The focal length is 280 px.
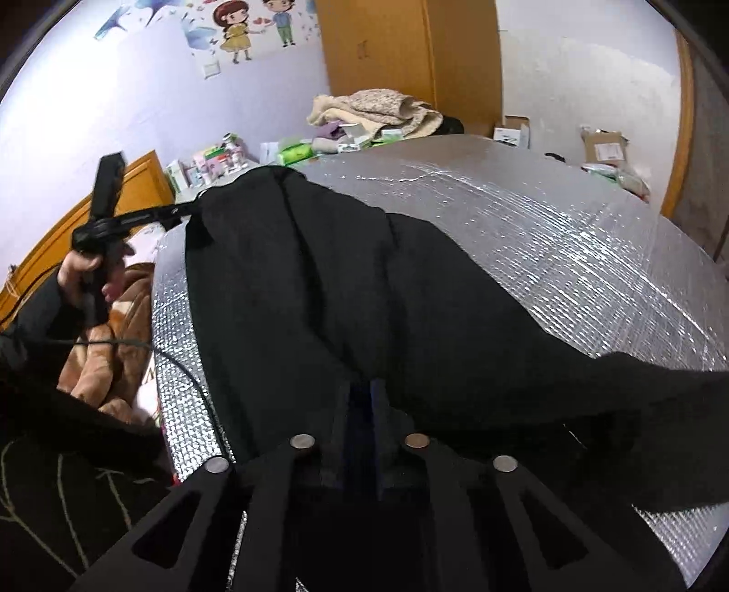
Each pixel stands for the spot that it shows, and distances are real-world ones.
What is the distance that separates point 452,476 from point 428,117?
98.5 centimetres

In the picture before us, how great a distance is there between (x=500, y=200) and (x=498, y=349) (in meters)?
0.23

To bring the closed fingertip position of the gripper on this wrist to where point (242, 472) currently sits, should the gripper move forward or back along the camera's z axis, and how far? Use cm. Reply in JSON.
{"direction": "back", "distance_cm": 6.0}

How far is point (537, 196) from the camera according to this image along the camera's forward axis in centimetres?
29.3

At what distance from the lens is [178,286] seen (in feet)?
0.86

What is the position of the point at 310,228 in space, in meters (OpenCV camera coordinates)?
(-0.048, -0.077, 0.247)

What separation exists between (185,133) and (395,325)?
155.8 centimetres

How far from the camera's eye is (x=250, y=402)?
15.4cm

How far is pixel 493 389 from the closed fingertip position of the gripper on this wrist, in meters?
0.07

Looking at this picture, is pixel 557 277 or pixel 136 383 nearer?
pixel 557 277

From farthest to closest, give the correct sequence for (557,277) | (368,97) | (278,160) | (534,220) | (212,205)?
(278,160) → (368,97) → (212,205) → (534,220) → (557,277)

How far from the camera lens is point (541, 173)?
35.3 centimetres

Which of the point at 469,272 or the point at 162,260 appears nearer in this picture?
the point at 469,272

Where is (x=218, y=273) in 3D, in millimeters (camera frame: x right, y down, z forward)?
(-138, -38, 243)

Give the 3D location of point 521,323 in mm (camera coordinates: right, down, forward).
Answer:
(103, 7, 162)

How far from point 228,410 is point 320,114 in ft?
4.09

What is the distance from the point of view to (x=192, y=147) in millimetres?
1072

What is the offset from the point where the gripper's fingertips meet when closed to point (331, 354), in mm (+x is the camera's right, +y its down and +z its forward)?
(-20, -11, 37)

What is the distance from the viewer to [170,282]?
0.899ft

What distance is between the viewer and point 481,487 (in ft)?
0.21

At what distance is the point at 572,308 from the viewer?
0.17 metres

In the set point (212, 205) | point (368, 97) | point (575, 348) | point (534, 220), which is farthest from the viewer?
point (368, 97)

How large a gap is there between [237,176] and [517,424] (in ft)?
3.94

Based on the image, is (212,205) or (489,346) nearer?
(489,346)

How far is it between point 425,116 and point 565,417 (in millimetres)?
947

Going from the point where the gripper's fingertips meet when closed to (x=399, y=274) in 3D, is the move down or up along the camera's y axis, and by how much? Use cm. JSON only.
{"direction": "up", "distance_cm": 6.3}

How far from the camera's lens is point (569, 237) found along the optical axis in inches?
9.10
